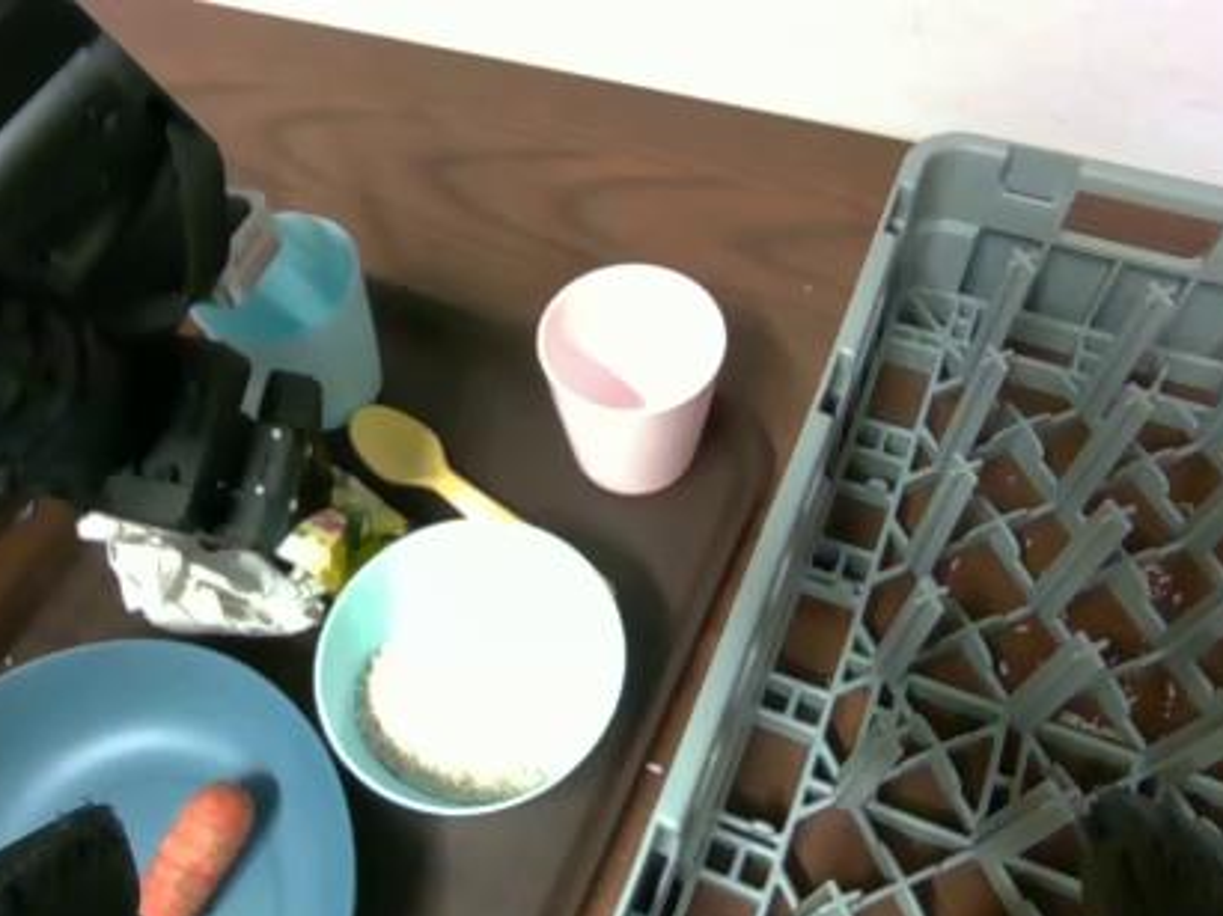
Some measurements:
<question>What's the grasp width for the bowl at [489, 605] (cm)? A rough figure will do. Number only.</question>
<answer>12</answer>
